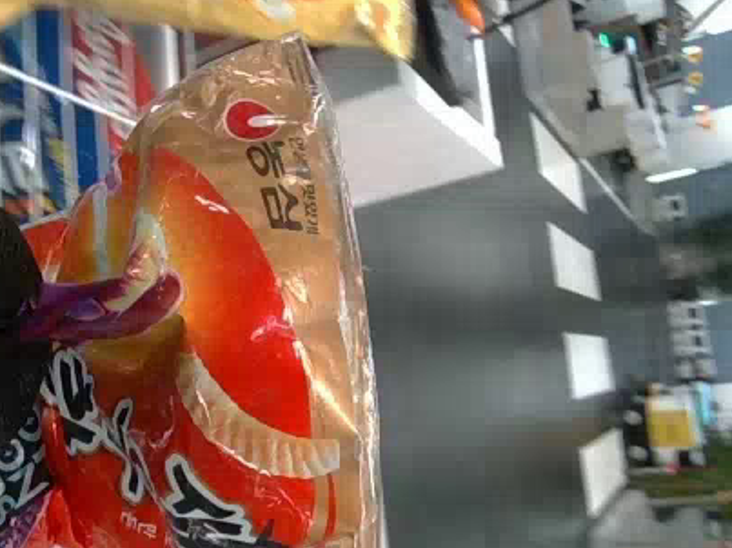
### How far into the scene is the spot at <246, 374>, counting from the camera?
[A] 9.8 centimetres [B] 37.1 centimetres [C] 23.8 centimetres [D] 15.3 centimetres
D

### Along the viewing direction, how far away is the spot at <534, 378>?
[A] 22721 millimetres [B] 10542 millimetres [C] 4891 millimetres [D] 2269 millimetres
C

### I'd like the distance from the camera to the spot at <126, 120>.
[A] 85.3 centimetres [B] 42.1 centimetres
B

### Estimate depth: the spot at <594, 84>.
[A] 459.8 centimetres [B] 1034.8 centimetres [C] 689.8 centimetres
C

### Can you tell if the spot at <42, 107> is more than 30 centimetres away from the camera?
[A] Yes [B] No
A

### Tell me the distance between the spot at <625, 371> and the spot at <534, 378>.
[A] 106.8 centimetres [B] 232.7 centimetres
B

